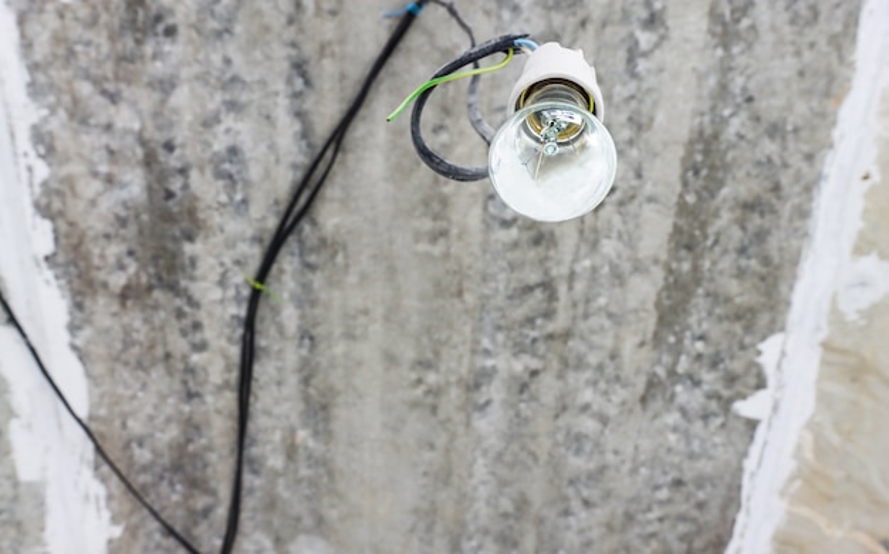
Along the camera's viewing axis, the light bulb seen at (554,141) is 15.7 in out.
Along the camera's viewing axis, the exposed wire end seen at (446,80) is 17.1 in out.
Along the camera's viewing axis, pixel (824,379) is 24.8 in out.
